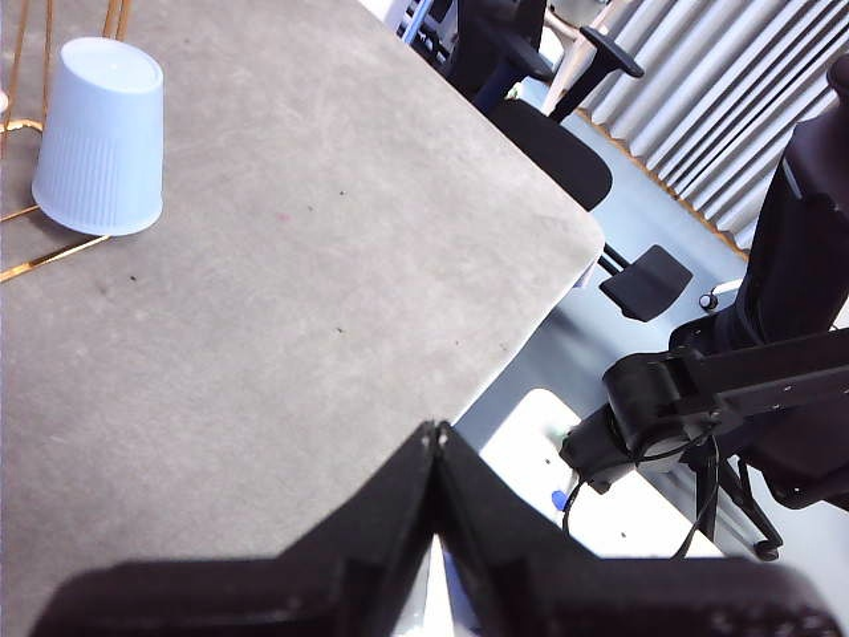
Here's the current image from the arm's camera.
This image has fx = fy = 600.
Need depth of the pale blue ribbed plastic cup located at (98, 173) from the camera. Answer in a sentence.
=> The pale blue ribbed plastic cup located at (98, 173) lies at roughly 40.0 cm from the camera.
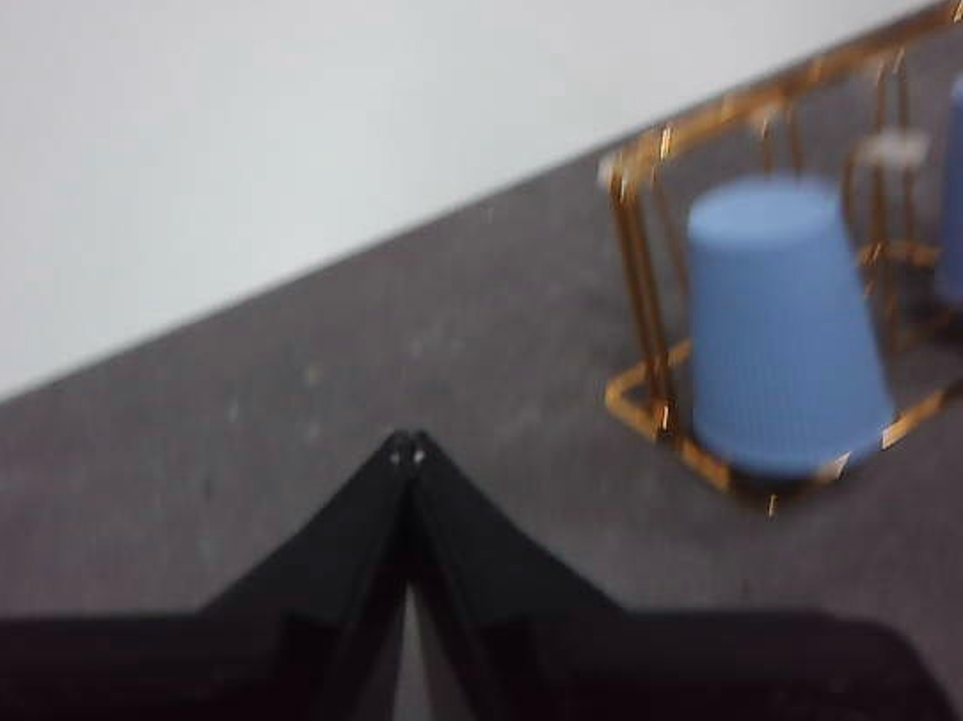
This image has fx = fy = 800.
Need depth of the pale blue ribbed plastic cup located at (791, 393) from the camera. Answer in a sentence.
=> The pale blue ribbed plastic cup located at (791, 393) lies at roughly 34.1 cm from the camera.
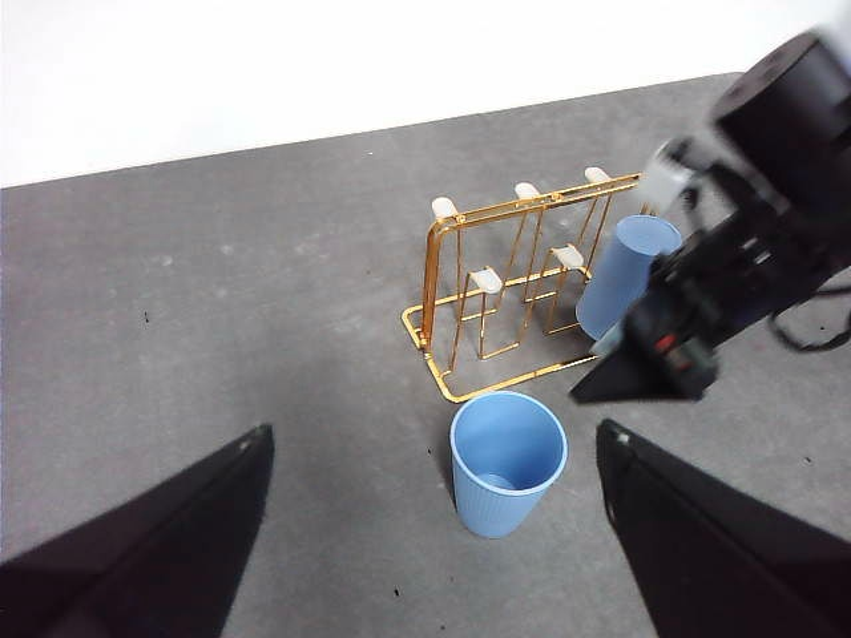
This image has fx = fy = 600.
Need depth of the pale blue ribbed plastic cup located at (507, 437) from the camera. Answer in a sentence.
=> The pale blue ribbed plastic cup located at (507, 437) lies at roughly 48.9 cm from the camera.
